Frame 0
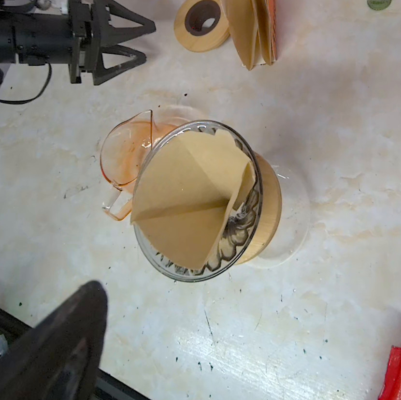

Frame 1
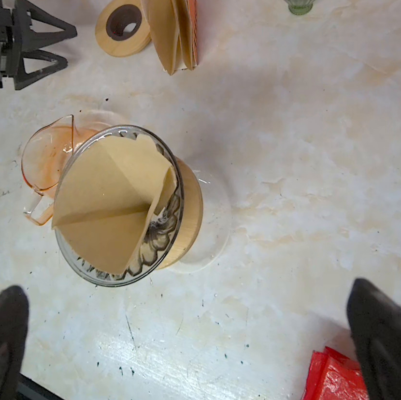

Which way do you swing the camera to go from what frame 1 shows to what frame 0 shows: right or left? left
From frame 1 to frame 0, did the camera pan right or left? left
